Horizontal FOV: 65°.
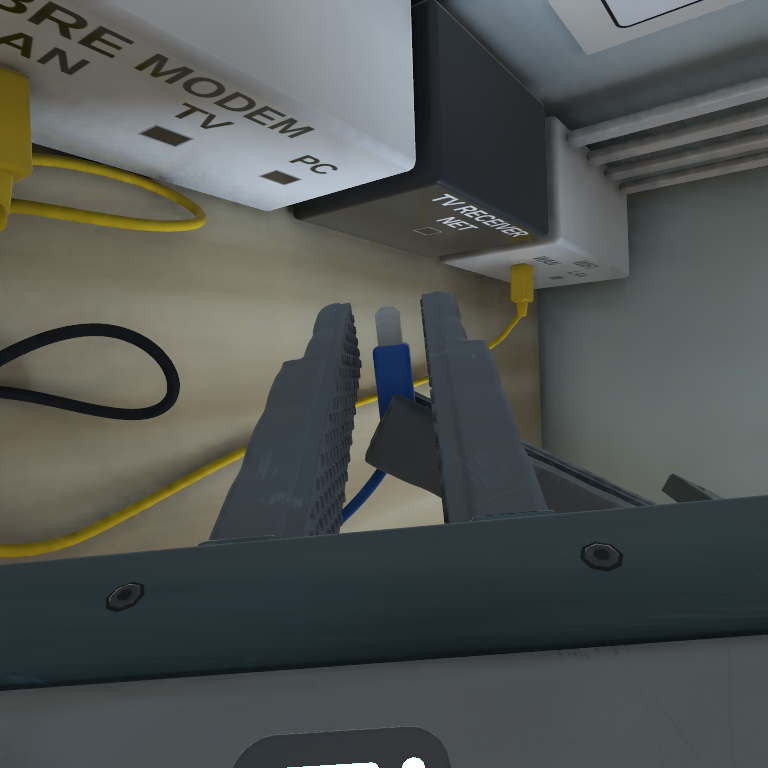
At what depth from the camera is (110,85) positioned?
16.5 cm

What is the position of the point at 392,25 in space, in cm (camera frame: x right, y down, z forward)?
(0.3, -13.6, 22.6)

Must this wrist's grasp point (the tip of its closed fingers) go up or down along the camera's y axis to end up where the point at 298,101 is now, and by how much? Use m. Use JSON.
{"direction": "up", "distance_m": 0.068}

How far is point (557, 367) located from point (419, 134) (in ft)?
1.194

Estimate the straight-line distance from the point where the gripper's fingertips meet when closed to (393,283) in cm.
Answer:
17.4

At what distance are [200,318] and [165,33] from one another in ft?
0.419

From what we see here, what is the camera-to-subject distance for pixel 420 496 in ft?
1.292

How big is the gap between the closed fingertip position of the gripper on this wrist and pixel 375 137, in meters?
0.071

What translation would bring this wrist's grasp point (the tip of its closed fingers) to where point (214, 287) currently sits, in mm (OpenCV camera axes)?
(-77, -24, 56)

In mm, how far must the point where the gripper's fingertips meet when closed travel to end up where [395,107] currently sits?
88

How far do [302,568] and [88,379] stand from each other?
174 millimetres

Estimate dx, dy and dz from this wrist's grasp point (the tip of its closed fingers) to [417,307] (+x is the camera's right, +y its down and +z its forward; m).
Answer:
(0.020, -0.032, 0.190)

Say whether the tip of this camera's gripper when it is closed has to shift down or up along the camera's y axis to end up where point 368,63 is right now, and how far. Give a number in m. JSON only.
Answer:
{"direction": "up", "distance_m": 0.096}

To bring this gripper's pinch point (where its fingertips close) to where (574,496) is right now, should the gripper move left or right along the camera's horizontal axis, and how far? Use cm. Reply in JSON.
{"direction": "right", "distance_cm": 5.7}

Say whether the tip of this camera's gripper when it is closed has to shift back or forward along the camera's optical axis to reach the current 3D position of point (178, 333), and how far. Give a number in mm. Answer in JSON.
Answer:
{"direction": "forward", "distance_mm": 41}

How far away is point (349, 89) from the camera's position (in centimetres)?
20.4

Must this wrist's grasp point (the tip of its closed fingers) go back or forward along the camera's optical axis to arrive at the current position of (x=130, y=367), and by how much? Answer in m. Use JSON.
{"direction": "forward", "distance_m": 0.023}

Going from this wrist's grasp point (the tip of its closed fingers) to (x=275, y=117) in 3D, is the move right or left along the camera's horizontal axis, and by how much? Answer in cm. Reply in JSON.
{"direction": "left", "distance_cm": 3.6}

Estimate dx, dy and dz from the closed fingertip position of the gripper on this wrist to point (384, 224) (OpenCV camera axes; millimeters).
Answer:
(-2, -66, 108)

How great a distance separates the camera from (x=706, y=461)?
50.0cm
